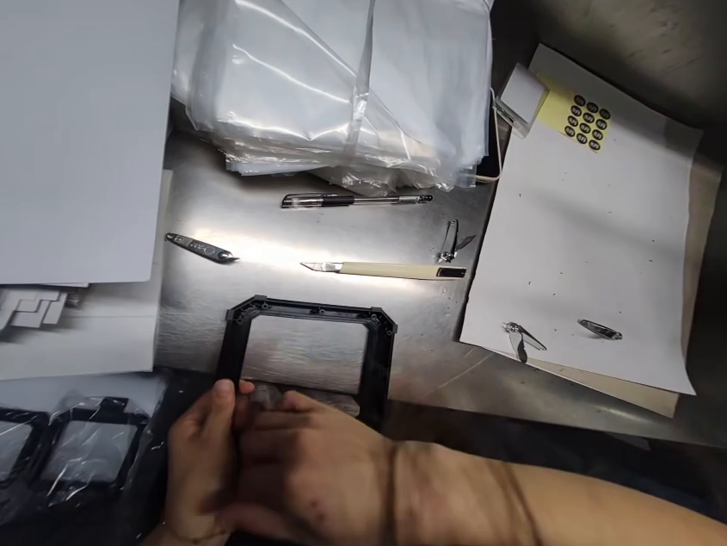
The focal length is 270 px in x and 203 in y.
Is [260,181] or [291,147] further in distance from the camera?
[260,181]

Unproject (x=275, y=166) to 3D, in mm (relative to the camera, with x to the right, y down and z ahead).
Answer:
(-65, -107, 194)

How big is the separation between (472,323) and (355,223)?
0.561ft

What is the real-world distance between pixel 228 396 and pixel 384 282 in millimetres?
173

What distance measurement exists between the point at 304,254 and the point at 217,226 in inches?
3.12

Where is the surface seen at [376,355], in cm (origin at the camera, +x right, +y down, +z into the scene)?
(1.0, 9.4, 24.3)

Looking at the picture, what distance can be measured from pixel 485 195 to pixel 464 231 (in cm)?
6.4

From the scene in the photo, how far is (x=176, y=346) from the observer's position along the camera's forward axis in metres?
0.18

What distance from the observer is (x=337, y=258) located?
24.2 cm

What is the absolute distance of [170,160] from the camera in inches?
8.06

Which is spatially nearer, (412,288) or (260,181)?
(260,181)

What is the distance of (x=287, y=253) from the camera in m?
0.22

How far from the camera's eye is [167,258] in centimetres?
18.4

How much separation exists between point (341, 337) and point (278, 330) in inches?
2.21

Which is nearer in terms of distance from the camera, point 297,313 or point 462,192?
point 297,313

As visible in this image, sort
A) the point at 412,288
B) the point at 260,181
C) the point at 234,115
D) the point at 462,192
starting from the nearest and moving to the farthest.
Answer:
1. the point at 234,115
2. the point at 260,181
3. the point at 412,288
4. the point at 462,192

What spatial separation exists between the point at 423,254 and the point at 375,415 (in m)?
0.19

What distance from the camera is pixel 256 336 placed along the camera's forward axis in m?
0.21

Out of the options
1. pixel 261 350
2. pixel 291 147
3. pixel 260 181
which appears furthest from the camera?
pixel 260 181

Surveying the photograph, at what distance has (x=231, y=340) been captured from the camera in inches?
7.42

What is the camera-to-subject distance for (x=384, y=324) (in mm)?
248

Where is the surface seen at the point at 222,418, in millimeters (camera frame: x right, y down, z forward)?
(-92, 129, 168)

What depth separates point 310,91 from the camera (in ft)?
0.56
